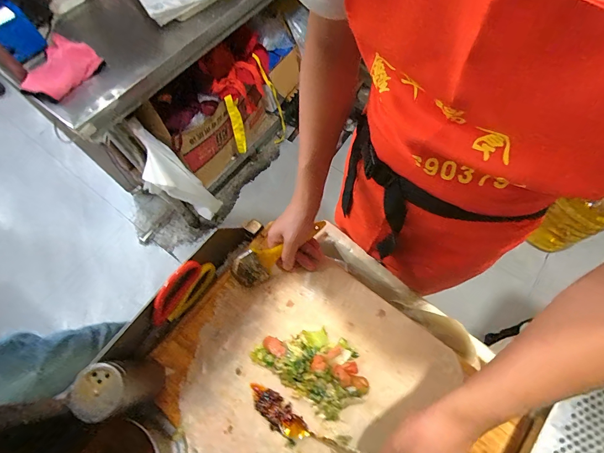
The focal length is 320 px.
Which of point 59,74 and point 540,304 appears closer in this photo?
point 59,74

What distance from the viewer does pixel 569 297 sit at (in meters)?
0.297

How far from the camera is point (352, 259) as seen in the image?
76.1 cm

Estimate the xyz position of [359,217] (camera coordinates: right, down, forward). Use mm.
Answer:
(116, -17, 641)

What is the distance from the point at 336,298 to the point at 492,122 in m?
0.356

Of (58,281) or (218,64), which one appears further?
(58,281)

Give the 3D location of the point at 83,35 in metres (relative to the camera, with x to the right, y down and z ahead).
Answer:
(-0.547, -0.479, 0.809)

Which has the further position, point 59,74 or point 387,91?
point 59,74

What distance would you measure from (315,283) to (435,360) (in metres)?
0.214

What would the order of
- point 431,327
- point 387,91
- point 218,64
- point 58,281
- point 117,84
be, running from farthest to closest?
point 58,281 > point 218,64 > point 117,84 > point 431,327 > point 387,91

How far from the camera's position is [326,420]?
45.7 centimetres

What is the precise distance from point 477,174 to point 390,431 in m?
0.367

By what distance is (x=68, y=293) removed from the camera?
4.212 feet

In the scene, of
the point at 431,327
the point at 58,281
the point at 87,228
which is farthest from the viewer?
the point at 87,228

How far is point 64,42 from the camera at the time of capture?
0.800 m

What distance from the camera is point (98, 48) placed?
808 millimetres

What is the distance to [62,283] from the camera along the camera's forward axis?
131.8 cm

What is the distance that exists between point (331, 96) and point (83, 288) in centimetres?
133.5

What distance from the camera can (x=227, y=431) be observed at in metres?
0.454

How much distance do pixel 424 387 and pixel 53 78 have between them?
95.7cm

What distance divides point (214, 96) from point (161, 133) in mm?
274

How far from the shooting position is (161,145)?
101.2cm

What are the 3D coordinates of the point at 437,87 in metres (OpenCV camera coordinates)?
(0.112, -0.114, 0.259)
